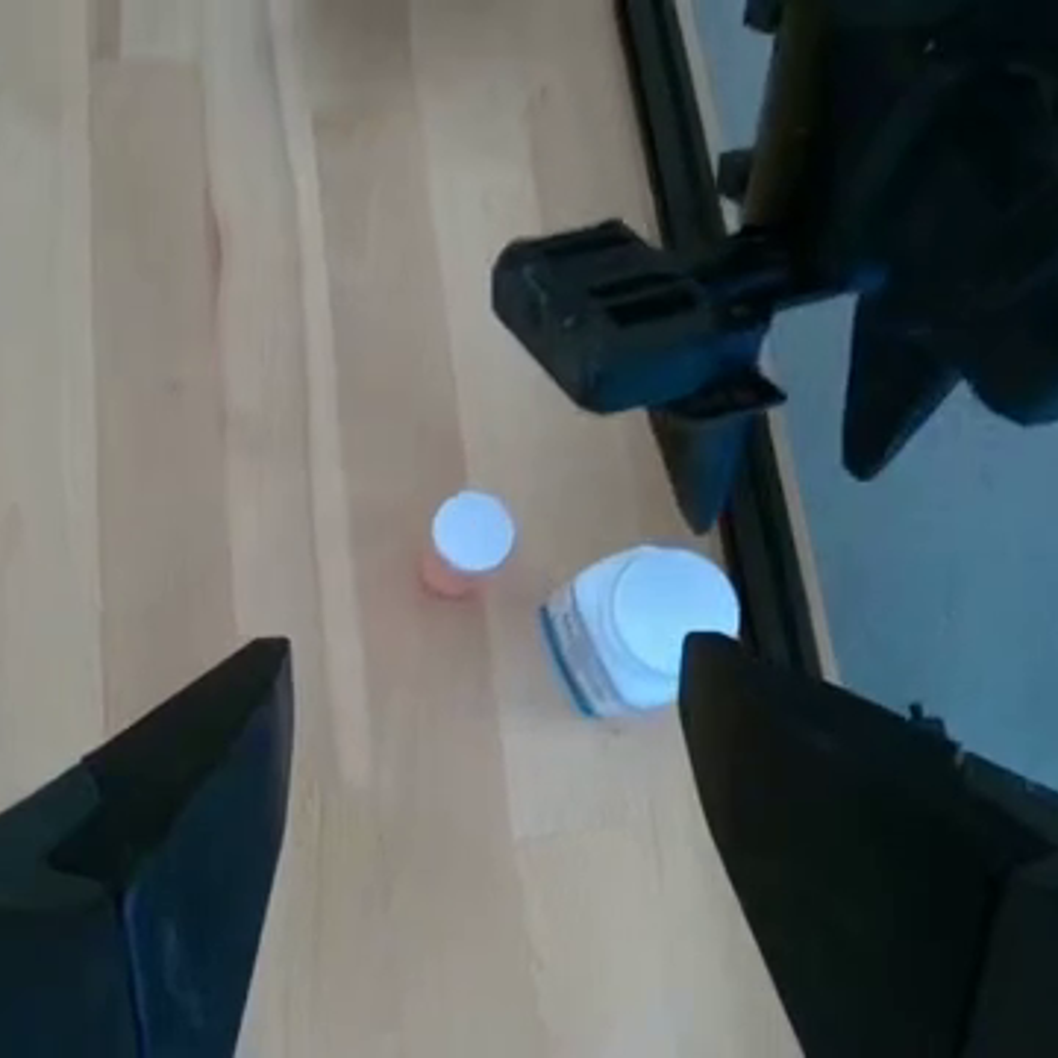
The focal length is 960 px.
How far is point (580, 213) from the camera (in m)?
0.416
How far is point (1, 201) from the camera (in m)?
0.391
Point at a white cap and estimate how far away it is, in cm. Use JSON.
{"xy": [474, 527], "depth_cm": 30.9}
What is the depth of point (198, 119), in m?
0.410
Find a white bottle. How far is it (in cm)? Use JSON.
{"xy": [650, 598], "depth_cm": 28.6}
